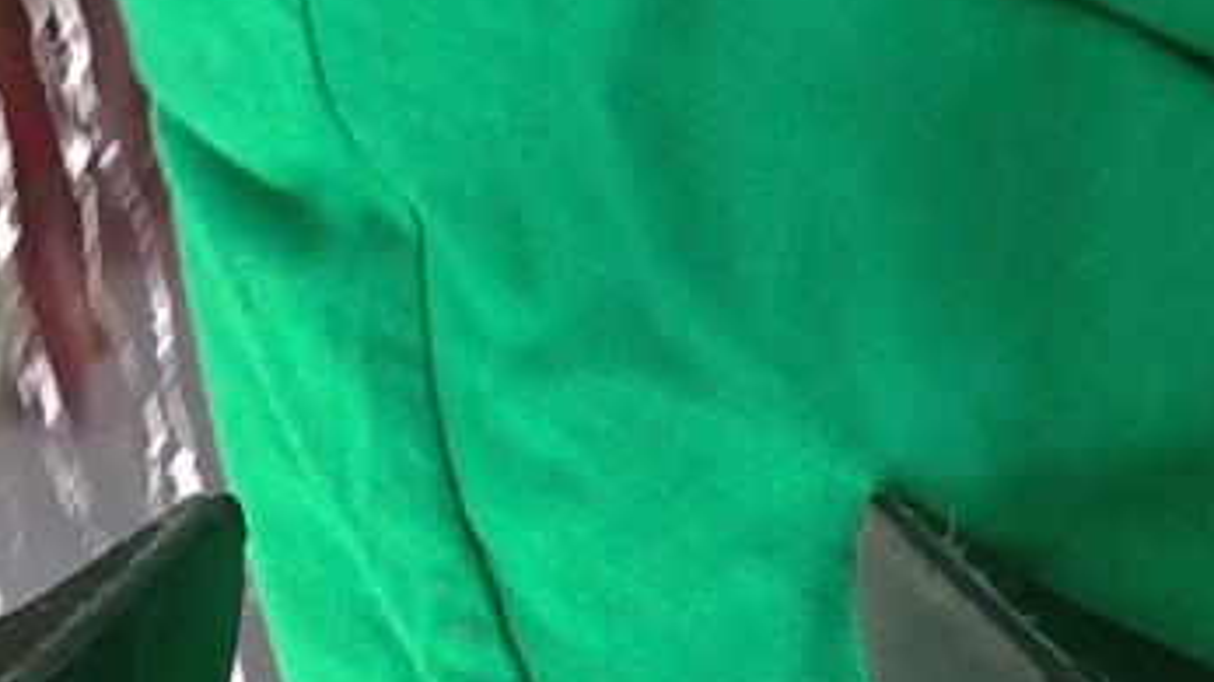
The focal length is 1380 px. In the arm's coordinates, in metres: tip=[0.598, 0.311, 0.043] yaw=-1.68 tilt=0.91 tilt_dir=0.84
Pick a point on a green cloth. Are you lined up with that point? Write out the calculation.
Green cloth: at (904, 127)
Going straight down, the gripper lands at: (659, 475)
Offset right in the image ≈ 0.028 m
Offset up in the image ≈ 0.045 m
Image right, in the arm's axes = (cos(yaw), sin(yaw)) = (cos(-1.68), sin(-1.68)) = (-0.109, -0.994)
Image up, in the arm's axes = (-sin(yaw), cos(yaw)) = (0.994, -0.109)
Move = offset right × image right + offset up × image up = 0.028 × (-0.109, -0.994) + 0.045 × (0.994, -0.109) = (0.042, -0.033) m
Goal = tip + move = (0.598, 0.311) + (0.042, -0.033) = (0.640, 0.278) m
Length of the move = √(0.042² + (-0.033)²) = 0.053 m
Lined up (within 0.02 m)? 0.053 ≥ 0.02, so no
